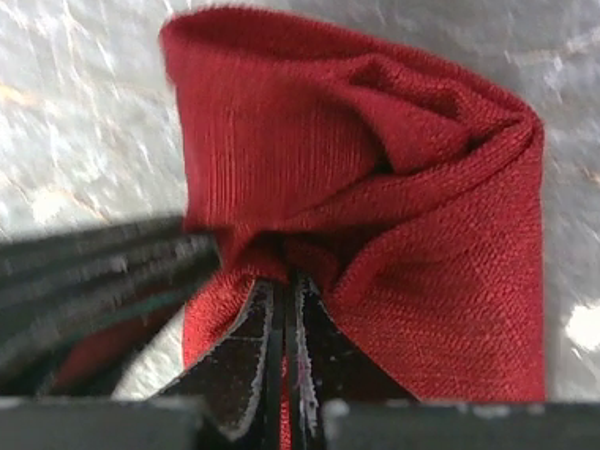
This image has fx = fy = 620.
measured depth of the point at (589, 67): 0.111 m
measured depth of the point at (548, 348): 0.140 m
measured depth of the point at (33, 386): 0.093 m
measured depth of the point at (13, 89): 0.199 m
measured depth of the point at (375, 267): 0.120 m
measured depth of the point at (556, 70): 0.114 m
